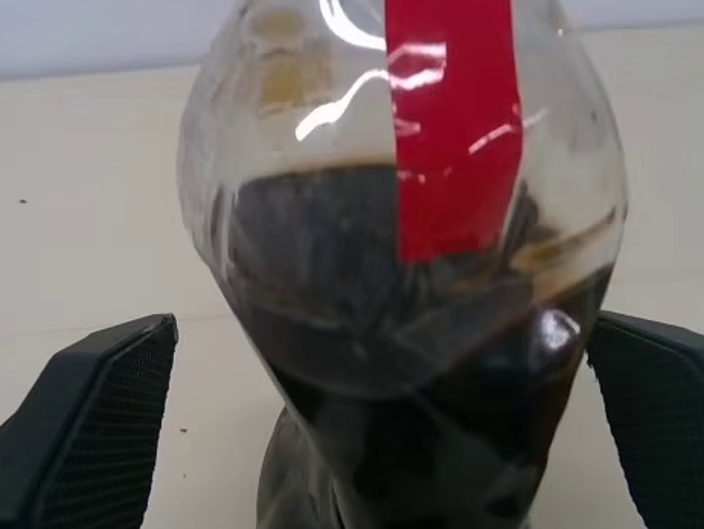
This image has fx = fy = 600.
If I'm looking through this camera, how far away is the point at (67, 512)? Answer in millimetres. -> That's 61 mm.
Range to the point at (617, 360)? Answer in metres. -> The point at (617, 360) sits about 0.090 m away.
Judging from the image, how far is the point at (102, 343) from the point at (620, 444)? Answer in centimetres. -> Best guess: 7.5 cm.
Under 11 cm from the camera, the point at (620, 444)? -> yep
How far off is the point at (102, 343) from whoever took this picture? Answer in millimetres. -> The point at (102, 343) sits about 79 mm away.
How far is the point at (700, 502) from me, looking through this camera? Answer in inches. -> Looks like 2.9 in.
